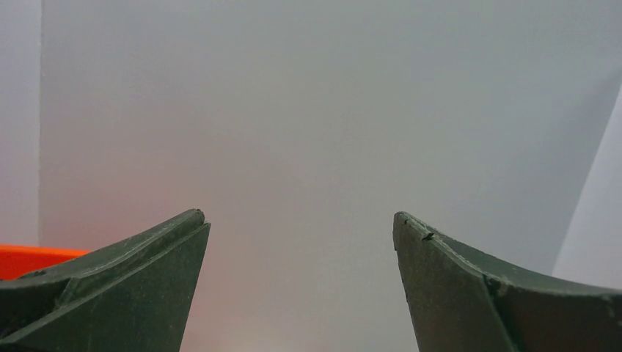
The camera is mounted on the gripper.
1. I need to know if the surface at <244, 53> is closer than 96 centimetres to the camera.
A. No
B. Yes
B
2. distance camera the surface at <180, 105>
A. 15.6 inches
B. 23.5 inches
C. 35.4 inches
B
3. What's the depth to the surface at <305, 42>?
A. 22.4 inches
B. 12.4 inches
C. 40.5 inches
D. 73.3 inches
A
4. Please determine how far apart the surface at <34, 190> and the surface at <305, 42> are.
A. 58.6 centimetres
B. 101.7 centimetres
A
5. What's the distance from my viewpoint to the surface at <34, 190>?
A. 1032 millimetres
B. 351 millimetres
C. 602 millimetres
C
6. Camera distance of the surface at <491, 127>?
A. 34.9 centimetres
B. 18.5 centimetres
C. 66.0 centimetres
C
